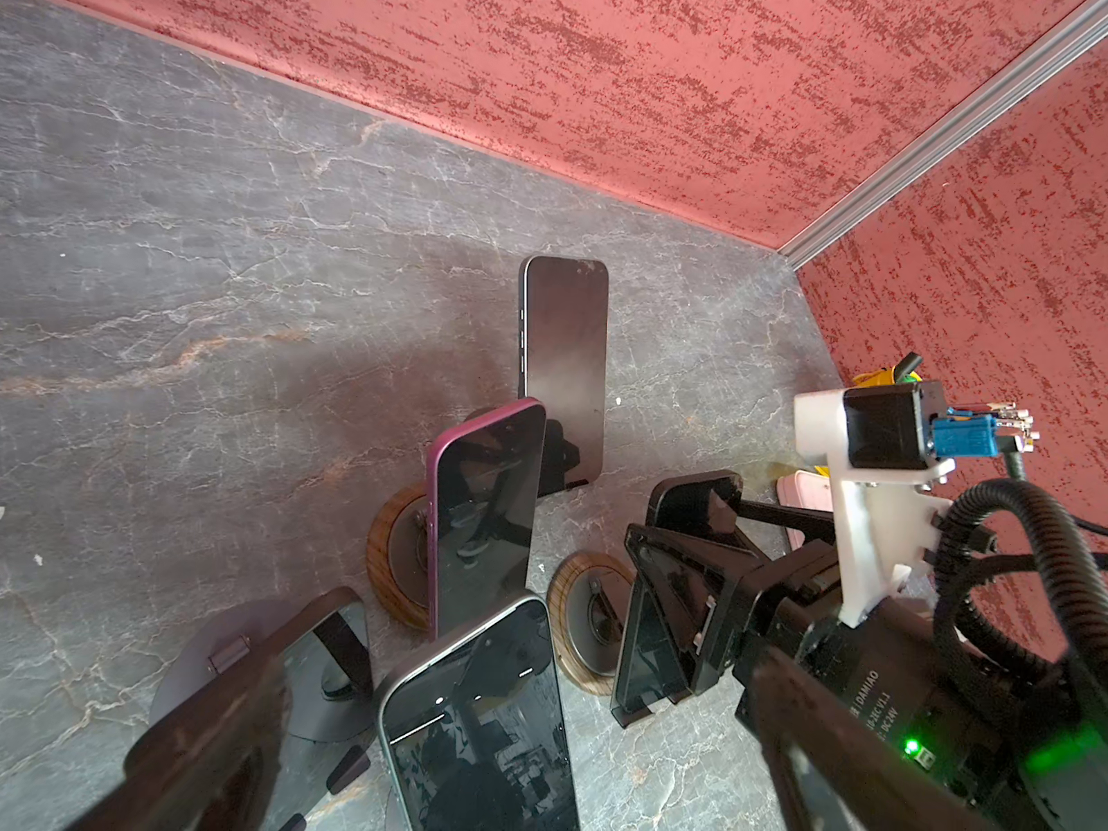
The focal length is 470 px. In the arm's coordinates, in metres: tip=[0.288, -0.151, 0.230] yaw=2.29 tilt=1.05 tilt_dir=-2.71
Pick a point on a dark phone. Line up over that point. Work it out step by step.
Dark phone: pixel (482, 469)
Spot straight below the gripper: (411, 688)
Error right in the picture ≈ 0.032 m
Error up in the picture ≈ 0.086 m
Picture right, in the arm's axes = (cos(yaw), sin(yaw)) = (cos(2.29), sin(2.29)) = (-0.659, 0.752)
Picture up, in the arm's axes = (-sin(yaw), cos(yaw)) = (-0.752, -0.659)
Move = error right · picture right + error up · picture up = 0.032 · (-0.659, 0.752) + 0.086 · (-0.752, -0.659) = (-0.086, -0.033) m
New position = tip + move = (0.288, -0.151) + (-0.086, -0.033) = (0.202, -0.184) m
Length of the move = √((-0.086)² + (-0.033)²) = 0.092 m
Lined up before moving (within 0.02 m)? 0.092 ≥ 0.02, so no
